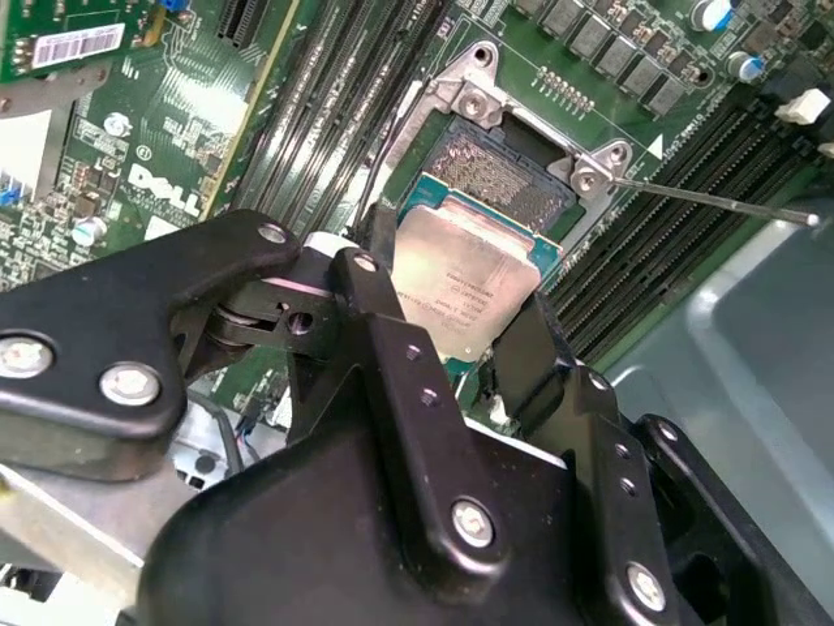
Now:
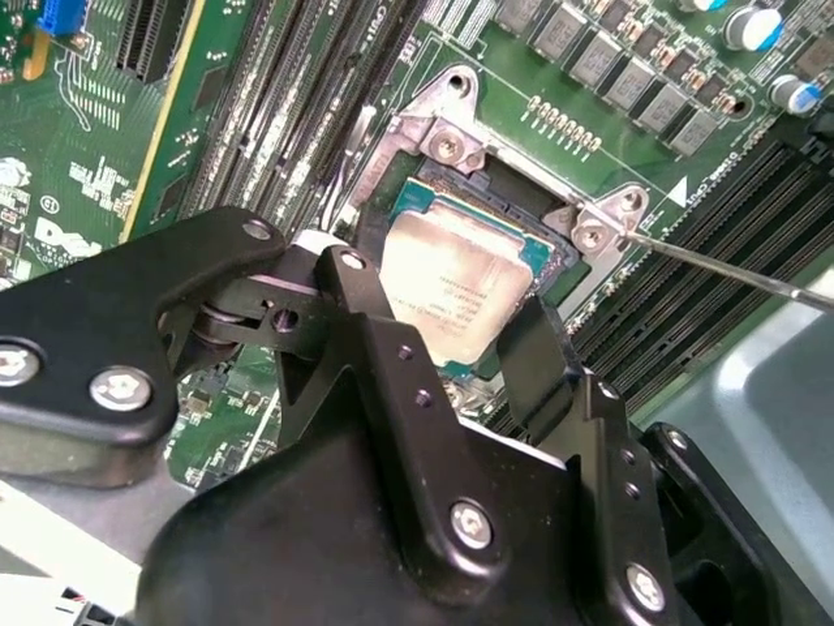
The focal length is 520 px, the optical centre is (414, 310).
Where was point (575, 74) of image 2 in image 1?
[574, 49]
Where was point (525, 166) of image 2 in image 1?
[534, 122]
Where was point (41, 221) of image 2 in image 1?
[134, 166]
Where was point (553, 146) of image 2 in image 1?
[556, 107]
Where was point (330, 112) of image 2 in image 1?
[380, 77]
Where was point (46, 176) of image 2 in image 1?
[144, 129]
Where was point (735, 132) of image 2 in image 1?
[700, 97]
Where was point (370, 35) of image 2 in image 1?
[415, 15]
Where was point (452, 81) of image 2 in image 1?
[478, 53]
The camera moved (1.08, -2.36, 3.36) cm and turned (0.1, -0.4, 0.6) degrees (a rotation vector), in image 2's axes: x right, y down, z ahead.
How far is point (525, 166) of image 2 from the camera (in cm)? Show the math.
Same point in image 1: (534, 122)
Lens distortion: small
Without the rotation = (534, 122) rotated by (-0.1, 0.4, -0.6) degrees = (536, 121)
Disparity in y = 121 - 166 = -45 px
Pixels from centre = 121 - 310 = -189 px
Depth = (focal length · move down - pixels from centre · move ahead) / disparity = (520 · (-2.36) - (-189) · 3.36) / (-45) = (-1227.2 - (-635.04)) / (-45) = -592.16 / (-45) = 13.2 cm
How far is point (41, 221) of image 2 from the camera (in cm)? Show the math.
Same point in image 1: (134, 166)
Lens distortion: small
Without the rotation = (134, 166) rotated by (-0.1, 0.4, -0.6) degrees = (137, 170)
Disparity in x = 137 - 41 = 96 px
Pixels from centre = 137 - 414 = -277 px
Depth = (focal length · move right - pixels from centre · move ahead) / disparity = (520 · 1.08 - (-277) · 3.36) / 96 = (561.6 - (-930.72)) / 96 = 1492.32 / 96 = 15.5 cm
